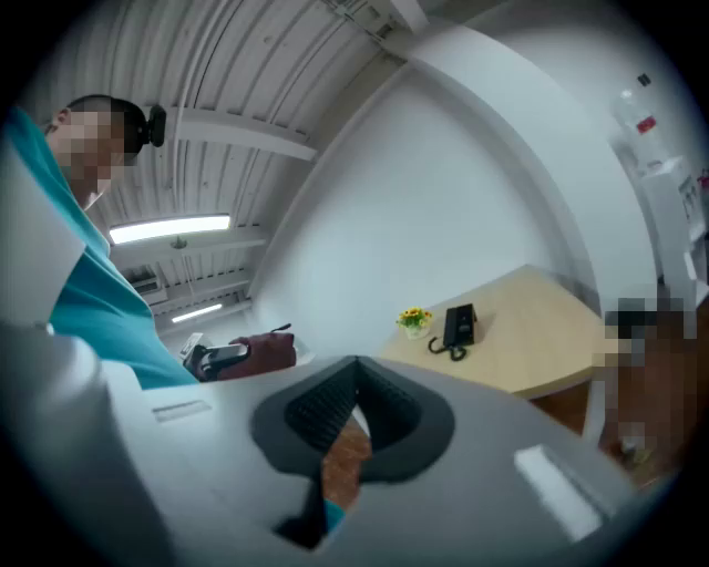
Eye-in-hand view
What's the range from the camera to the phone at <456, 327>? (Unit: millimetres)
565 millimetres
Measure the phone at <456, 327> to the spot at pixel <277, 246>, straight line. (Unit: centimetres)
271.7 centimetres
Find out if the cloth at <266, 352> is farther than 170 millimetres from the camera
yes
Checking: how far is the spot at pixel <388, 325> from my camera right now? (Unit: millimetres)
1623 millimetres
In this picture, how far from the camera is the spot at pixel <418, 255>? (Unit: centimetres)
127.9 centimetres
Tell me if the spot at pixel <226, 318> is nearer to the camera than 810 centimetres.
yes
